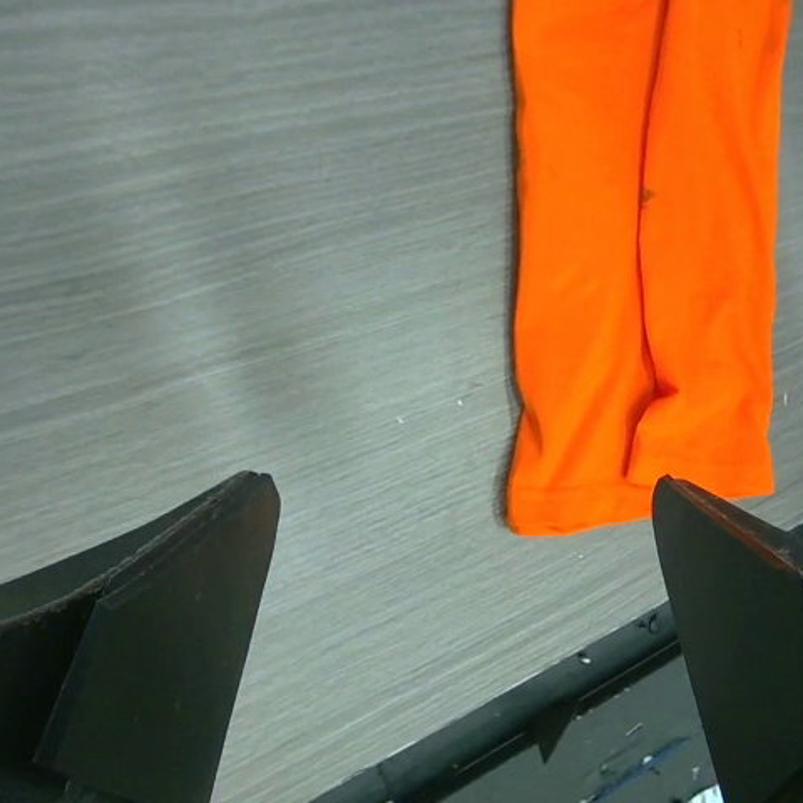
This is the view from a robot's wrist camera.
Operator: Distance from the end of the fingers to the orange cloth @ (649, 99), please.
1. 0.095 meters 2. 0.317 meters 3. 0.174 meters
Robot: 2
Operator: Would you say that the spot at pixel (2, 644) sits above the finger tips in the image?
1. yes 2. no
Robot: 2
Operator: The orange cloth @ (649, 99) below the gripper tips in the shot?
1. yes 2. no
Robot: 2
